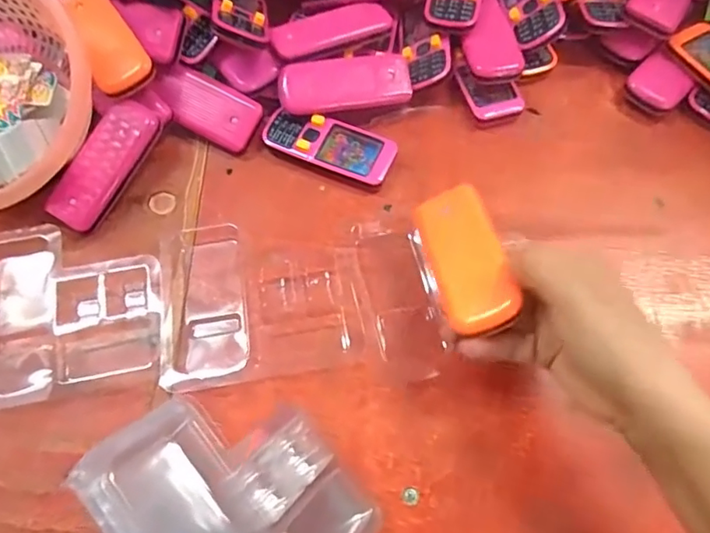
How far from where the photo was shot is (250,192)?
1.368ft

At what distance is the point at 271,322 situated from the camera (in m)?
0.375

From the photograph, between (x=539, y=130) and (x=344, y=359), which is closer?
(x=344, y=359)

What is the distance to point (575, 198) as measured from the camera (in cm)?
41.1

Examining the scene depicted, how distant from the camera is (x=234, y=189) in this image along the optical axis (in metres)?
0.417

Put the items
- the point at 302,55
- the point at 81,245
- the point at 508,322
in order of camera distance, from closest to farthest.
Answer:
1. the point at 508,322
2. the point at 81,245
3. the point at 302,55

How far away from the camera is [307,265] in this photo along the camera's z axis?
1.290 feet

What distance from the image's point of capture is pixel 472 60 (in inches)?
17.14

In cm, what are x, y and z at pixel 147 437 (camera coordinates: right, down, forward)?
(-9.7, 8.0, 25.4)

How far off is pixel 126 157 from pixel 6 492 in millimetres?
238

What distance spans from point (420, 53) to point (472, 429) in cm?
30.1

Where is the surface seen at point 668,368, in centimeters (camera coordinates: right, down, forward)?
(14.5, 4.7, 25.0)

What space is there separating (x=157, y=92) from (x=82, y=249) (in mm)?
132

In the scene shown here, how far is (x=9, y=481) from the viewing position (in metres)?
0.341

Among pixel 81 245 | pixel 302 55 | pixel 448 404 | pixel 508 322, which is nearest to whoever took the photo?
pixel 508 322

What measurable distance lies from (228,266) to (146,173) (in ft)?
0.325

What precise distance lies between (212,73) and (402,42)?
164 mm

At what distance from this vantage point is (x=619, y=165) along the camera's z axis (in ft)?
1.394

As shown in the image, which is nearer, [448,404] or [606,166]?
[448,404]

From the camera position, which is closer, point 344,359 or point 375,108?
point 344,359

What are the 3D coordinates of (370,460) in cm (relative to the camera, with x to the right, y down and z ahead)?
(1.0, 12.2, 33.9)

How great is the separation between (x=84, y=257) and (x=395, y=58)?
11.12 inches

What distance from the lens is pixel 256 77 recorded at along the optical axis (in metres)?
0.438
